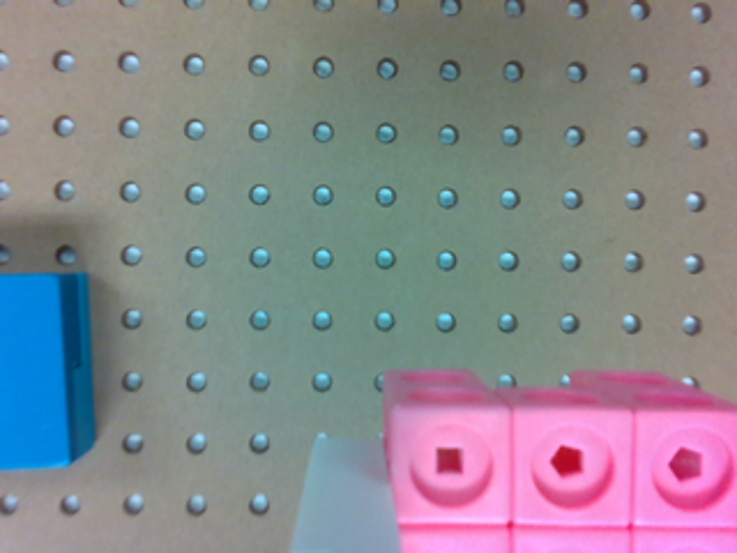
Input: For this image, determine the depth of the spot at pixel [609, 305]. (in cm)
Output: 27.2 cm, roughly.
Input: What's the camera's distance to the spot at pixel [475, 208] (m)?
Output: I'd say 0.268 m.
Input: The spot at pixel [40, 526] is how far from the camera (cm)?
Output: It's about 26.8 cm away.
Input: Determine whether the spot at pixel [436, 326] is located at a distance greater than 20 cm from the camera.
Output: yes
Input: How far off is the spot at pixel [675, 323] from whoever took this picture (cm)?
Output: 27.4 cm, roughly.
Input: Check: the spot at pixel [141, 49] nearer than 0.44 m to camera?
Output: yes
